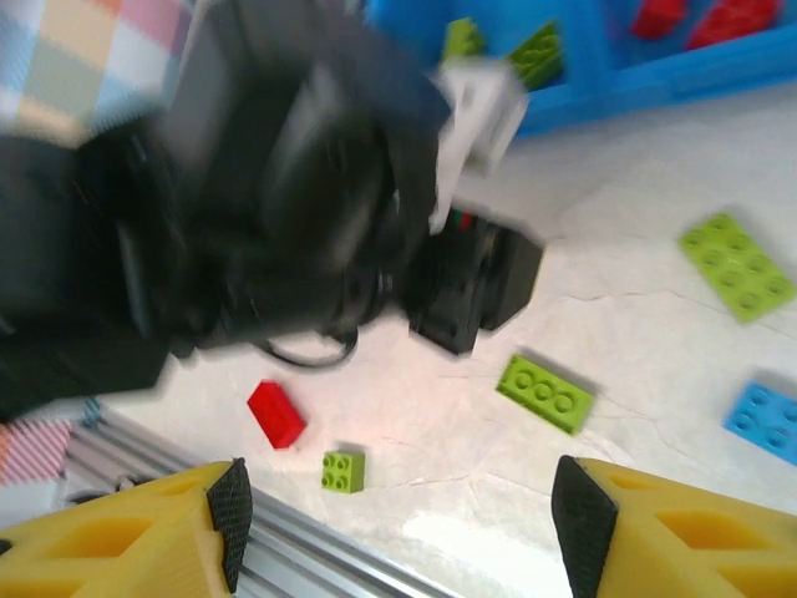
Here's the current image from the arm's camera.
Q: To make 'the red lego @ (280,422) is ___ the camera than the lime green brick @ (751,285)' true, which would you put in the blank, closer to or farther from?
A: farther from
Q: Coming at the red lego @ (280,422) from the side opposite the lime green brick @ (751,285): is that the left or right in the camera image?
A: left
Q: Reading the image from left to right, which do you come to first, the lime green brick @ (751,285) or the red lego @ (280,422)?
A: the red lego
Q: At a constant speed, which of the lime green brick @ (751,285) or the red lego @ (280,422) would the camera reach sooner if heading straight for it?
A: the lime green brick
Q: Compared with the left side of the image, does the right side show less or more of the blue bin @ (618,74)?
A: more
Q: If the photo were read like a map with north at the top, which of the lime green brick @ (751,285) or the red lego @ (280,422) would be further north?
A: the lime green brick
